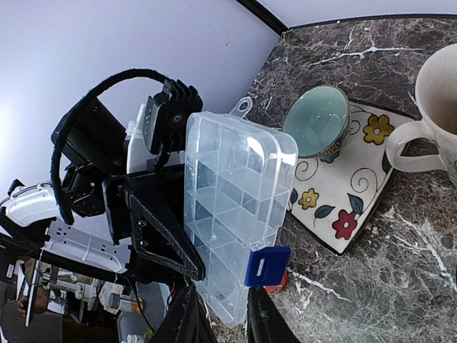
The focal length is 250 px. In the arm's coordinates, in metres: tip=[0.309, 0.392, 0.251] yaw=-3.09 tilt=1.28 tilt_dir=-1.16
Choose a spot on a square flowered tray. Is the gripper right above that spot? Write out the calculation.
Square flowered tray: at (337, 193)
Where the gripper would land: (383, 299)
Gap right in the picture ≈ -0.023 m
Gap up in the picture ≈ 0.156 m
Picture right, in the arm's axes = (cos(yaw), sin(yaw)) = (cos(-3.09), sin(-3.09)) = (-0.999, -0.052)
Picture up, in the arm's axes = (-sin(yaw), cos(yaw)) = (0.052, -0.999)
Move = gap right * picture right + gap up * picture up = -0.023 * (-0.999, -0.052) + 0.156 * (0.052, -0.999) = (0.031, -0.155) m
New position = tip + move = (0.309, 0.392) + (0.031, -0.155) = (0.340, 0.237) m
Length of the move = sqrt(0.031^2 + (-0.155)^2) = 0.158 m
Lined up (within 0.02 m)? 0.158 >= 0.02, so no
